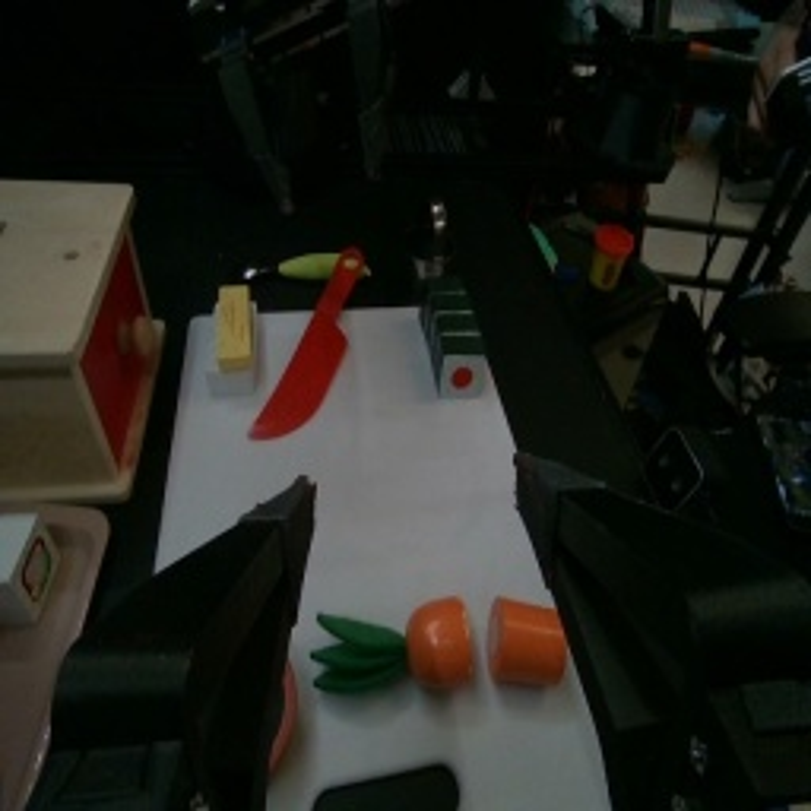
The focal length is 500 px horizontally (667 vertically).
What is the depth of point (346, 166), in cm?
63.3
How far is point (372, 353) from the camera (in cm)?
45.1
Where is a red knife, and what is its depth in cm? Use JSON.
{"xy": [315, 365], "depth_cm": 42.8}
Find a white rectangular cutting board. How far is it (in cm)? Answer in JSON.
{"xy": [416, 502], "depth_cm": 36.8}
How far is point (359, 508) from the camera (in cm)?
36.0
